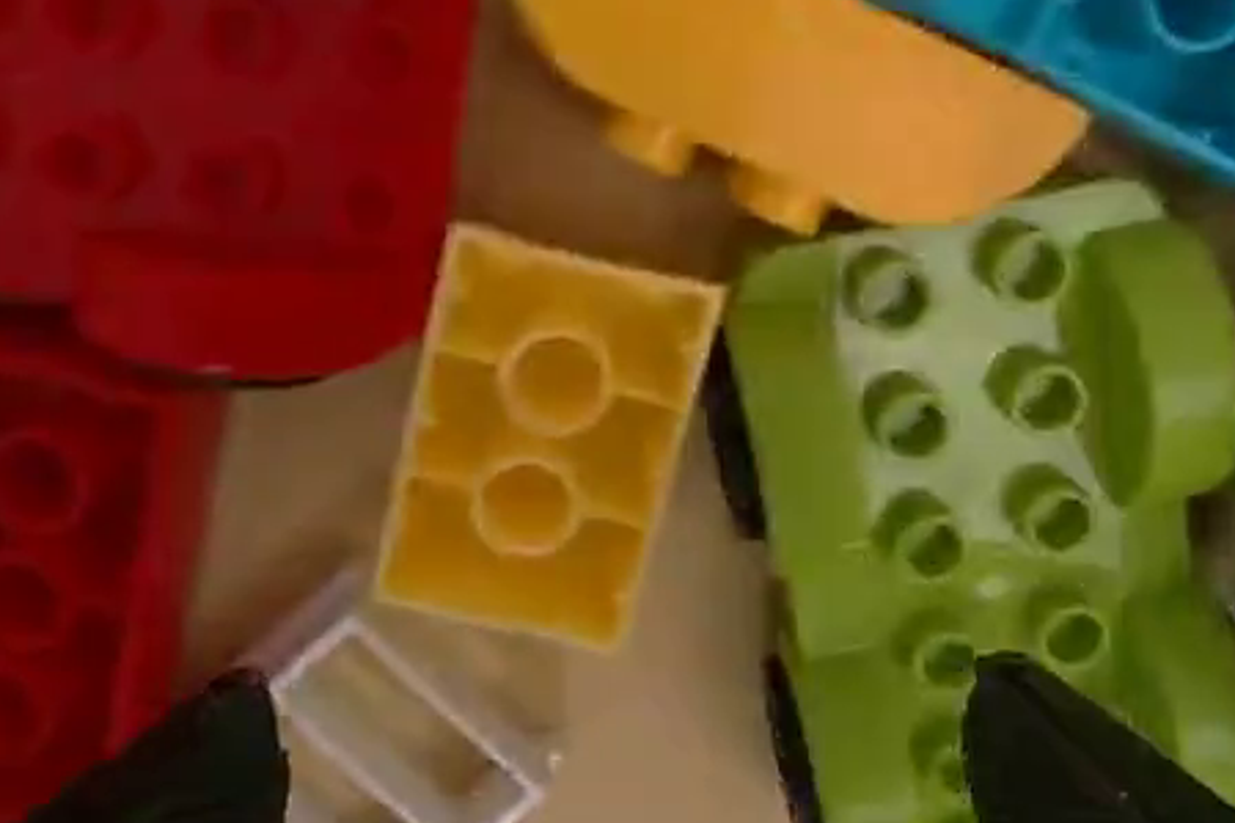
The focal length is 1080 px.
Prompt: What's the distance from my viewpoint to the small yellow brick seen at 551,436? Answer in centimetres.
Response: 12.7 cm

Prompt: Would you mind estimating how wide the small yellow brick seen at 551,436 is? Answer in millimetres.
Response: 32 mm

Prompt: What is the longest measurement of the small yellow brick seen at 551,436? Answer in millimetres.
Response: 47 mm

